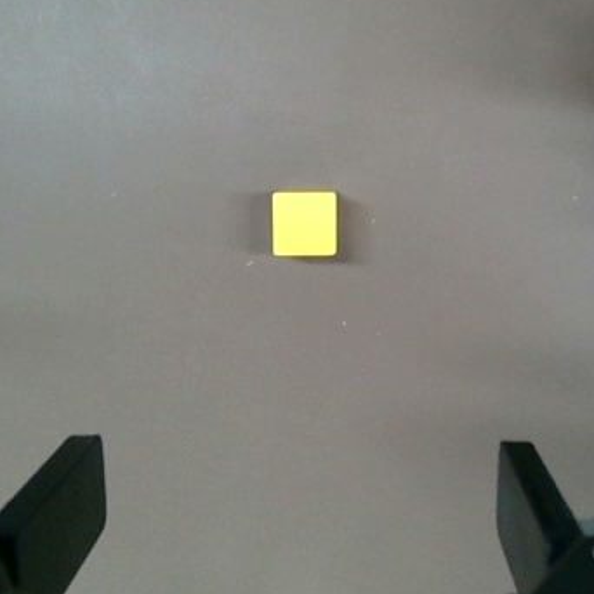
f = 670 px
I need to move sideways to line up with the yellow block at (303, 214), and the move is one inch left.
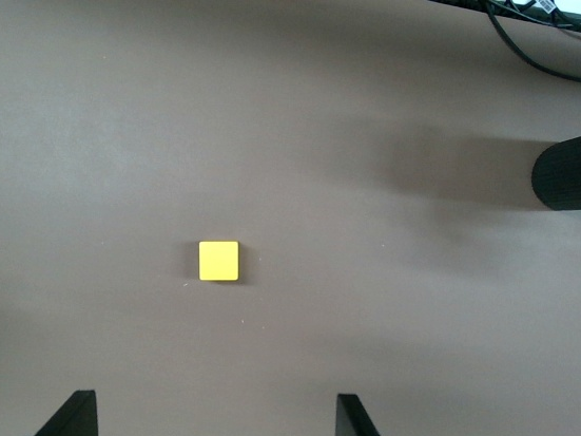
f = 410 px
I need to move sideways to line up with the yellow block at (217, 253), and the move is one inch left.
